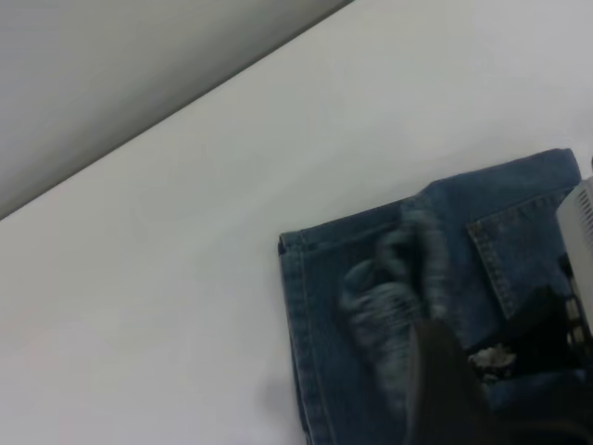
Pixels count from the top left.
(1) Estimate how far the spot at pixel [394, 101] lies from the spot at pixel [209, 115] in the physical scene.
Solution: 173 mm
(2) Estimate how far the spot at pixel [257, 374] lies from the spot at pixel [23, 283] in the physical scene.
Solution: 221 mm
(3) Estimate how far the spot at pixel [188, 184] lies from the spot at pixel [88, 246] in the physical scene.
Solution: 102 mm
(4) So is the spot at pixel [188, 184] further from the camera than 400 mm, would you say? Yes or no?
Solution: yes
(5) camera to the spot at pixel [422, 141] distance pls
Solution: 499 mm
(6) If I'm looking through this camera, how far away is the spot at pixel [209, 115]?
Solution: 540 mm
